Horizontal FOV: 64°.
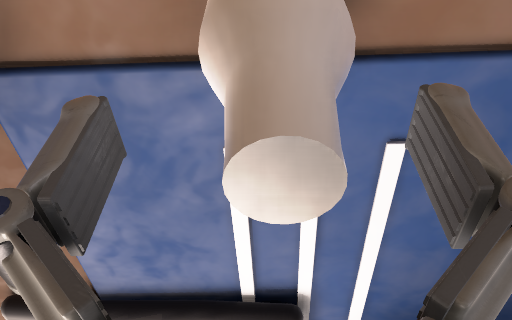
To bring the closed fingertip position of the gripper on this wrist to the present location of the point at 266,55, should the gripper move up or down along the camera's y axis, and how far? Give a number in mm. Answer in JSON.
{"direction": "up", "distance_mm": 17}

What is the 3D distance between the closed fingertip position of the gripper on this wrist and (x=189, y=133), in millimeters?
122

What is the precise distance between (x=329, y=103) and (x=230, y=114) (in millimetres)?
28

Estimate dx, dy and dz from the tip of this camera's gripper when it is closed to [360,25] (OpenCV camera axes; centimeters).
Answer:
(5.2, -5.6, 7.6)

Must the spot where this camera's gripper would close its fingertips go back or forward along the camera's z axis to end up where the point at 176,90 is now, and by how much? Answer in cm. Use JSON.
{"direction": "forward", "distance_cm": 9.3}

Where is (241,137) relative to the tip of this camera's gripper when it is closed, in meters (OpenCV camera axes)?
(-0.006, 0.008, -0.035)

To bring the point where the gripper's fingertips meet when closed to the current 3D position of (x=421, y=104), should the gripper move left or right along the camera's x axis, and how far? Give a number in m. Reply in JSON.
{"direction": "right", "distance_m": 0.047}

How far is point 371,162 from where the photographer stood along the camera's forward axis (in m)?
0.264

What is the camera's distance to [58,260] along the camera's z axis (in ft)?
0.275

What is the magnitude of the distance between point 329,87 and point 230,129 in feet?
0.109

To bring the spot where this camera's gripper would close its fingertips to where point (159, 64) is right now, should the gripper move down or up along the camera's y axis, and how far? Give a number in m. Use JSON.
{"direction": "up", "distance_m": 0.038}

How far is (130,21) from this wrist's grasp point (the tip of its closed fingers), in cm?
11.6

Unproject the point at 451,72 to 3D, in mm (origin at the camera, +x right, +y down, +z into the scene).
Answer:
(105, -47, 220)

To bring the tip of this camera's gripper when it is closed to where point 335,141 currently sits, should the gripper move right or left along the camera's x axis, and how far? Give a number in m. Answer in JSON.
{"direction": "right", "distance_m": 0.018}

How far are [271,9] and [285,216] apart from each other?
65 mm

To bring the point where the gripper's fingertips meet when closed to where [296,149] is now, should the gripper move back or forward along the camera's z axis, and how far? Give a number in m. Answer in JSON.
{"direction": "back", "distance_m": 0.038}

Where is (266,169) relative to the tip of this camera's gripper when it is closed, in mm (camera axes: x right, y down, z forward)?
(0, 16, -34)

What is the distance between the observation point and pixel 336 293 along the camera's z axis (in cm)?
37.1

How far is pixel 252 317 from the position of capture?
0.356 meters

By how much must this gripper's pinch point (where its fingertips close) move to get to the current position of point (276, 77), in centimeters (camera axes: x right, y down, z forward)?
(0.3, -0.9, -2.4)
